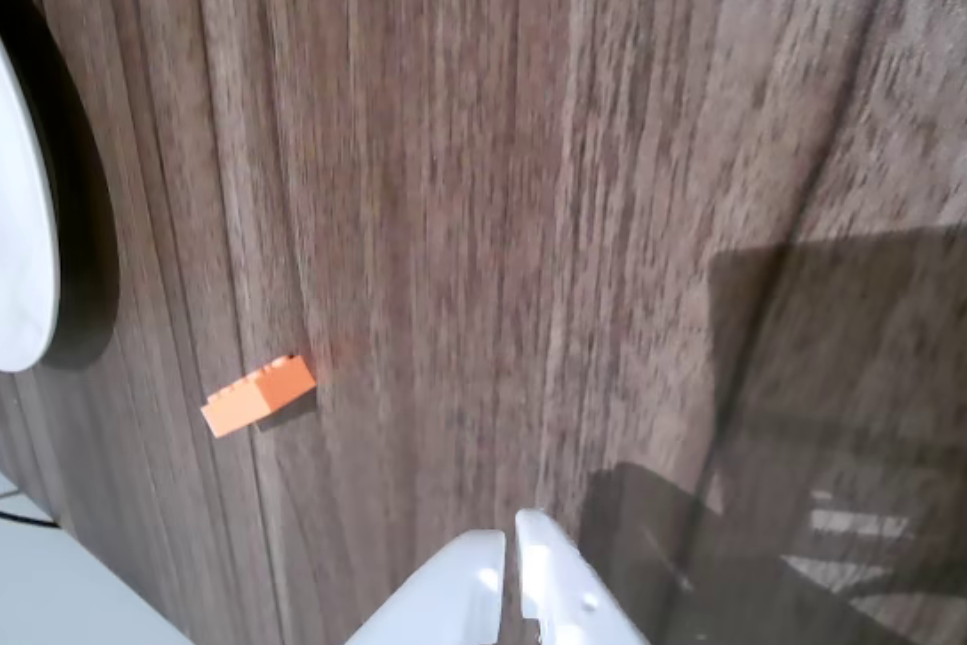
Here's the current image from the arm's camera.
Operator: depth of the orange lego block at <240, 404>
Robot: 17.5 cm or so.
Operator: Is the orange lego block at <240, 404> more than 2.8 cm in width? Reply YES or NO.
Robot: NO
